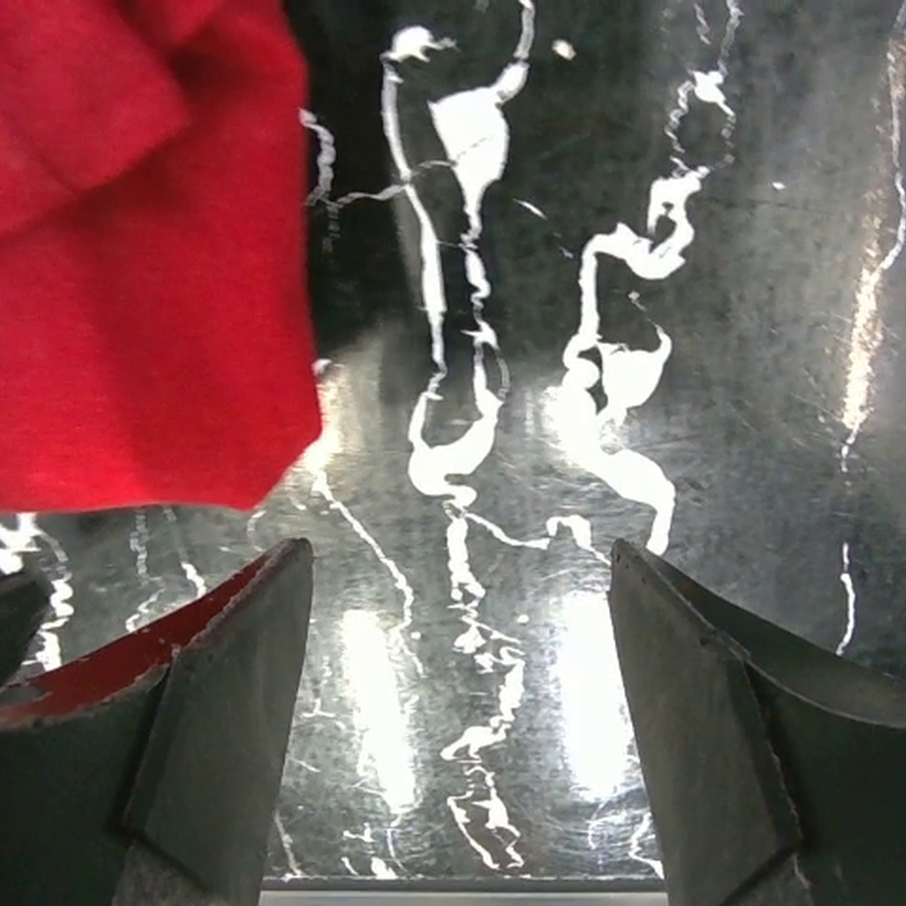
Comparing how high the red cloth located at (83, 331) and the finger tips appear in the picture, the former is higher.
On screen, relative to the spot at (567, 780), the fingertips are higher.
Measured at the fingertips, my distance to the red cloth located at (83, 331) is 8.1 cm.
